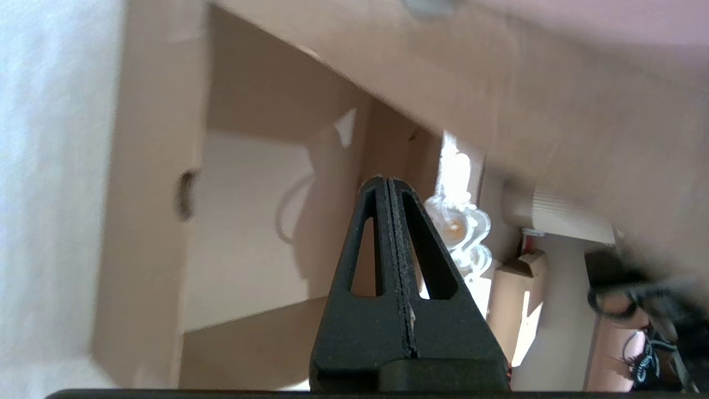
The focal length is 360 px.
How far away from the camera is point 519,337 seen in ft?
3.008

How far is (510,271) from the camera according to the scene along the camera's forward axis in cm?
93.6

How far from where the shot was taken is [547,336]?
41.22 inches

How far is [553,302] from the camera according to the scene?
3.429ft

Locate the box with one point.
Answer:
(244, 221)

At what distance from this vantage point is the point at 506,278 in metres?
0.931

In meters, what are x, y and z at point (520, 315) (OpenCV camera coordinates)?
(0.421, 0.282, 0.907)

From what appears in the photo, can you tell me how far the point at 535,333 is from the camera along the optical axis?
105.1 centimetres

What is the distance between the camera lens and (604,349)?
94.0cm

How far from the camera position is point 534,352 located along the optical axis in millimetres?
1065

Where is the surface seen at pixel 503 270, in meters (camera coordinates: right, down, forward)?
(0.394, 0.176, 0.951)
